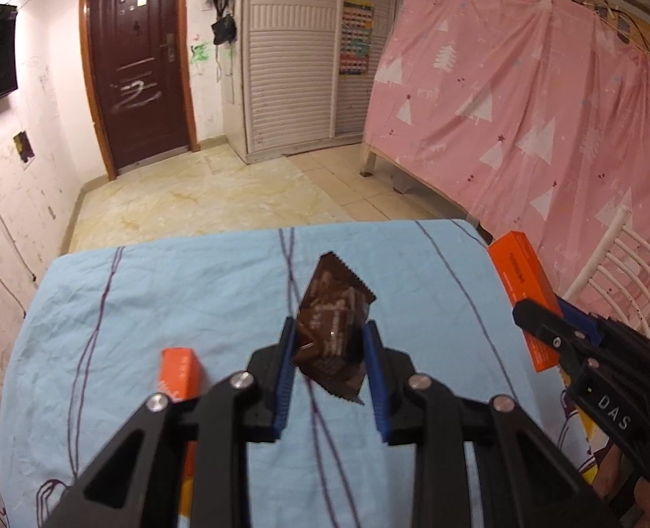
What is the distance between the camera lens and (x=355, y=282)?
0.428 ft

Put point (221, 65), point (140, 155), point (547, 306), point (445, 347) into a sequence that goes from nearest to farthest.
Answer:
point (547, 306)
point (445, 347)
point (221, 65)
point (140, 155)

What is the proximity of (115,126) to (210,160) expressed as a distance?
968 millimetres

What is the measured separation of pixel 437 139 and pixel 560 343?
1504 millimetres

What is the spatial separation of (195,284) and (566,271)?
138.3cm

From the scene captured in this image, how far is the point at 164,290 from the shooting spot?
0.24 meters

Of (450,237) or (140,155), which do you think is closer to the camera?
(450,237)

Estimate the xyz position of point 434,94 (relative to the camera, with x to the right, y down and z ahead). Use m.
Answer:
(0.591, -0.920, 1.249)

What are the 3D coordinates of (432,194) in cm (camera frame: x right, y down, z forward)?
(69.0, -44.7, 168.3)

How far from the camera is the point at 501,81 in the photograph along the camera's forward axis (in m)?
0.94

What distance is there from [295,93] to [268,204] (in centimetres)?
93.8

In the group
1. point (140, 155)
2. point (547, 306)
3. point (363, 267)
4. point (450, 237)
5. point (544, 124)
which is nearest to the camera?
point (547, 306)

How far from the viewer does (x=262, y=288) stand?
0.836 feet

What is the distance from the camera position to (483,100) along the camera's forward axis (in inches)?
41.49

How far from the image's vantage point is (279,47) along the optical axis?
1508 mm

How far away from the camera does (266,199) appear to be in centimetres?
169.9

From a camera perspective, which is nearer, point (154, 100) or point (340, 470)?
point (340, 470)

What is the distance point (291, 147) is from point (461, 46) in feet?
4.97

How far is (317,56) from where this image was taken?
168.5cm

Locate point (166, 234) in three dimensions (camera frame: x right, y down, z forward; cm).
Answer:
(-91.3, -16.9, 143.3)

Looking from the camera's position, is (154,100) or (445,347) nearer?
(445,347)

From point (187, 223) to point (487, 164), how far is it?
1.66m

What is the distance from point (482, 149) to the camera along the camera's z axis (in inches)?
45.38
